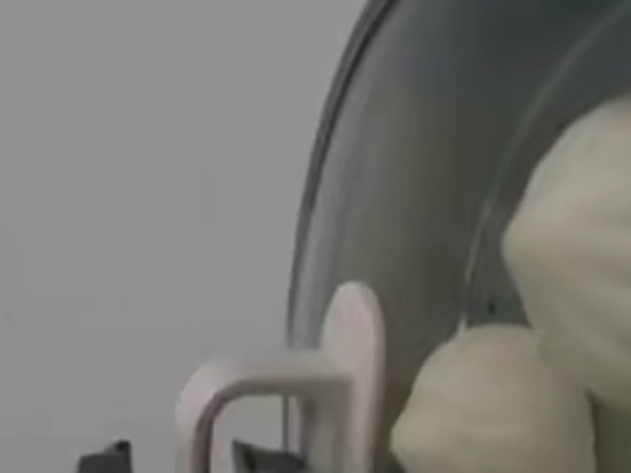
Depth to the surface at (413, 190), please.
Around 28cm.

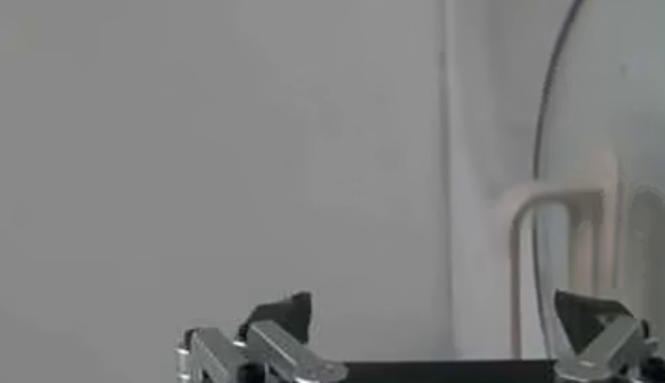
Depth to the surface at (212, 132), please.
Around 68cm.

